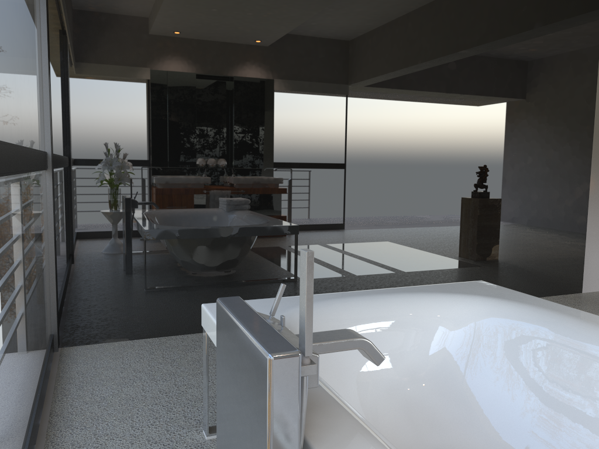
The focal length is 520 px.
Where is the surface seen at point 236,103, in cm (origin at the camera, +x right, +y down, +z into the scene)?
(-38, -69, 312)

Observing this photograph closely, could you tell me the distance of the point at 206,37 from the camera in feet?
9.89

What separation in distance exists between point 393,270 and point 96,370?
2024mm

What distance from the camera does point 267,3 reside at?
313 cm

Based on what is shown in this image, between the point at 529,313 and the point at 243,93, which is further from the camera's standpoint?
the point at 243,93

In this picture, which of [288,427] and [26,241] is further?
[26,241]

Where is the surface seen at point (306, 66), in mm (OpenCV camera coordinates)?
(46, -958, 3260)

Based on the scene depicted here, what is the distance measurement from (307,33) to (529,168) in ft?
6.71

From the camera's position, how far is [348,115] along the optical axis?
340 centimetres

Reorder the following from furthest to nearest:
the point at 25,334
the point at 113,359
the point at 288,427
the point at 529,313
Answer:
the point at 25,334
the point at 113,359
the point at 529,313
the point at 288,427

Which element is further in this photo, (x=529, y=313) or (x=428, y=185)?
(x=428, y=185)

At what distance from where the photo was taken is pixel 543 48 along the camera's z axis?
12.9 ft

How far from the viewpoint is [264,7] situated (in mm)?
3121

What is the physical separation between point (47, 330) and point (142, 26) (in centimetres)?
227

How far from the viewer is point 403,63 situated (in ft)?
11.5

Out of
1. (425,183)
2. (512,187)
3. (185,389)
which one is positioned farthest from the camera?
(512,187)

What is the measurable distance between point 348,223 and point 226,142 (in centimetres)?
98

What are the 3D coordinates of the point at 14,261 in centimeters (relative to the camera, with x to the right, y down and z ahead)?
(-164, 24, 298)

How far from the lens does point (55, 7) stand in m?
2.71

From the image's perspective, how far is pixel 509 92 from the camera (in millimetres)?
3869

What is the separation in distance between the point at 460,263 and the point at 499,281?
41 centimetres

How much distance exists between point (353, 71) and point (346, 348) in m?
2.60

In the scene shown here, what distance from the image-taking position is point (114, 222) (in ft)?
9.61
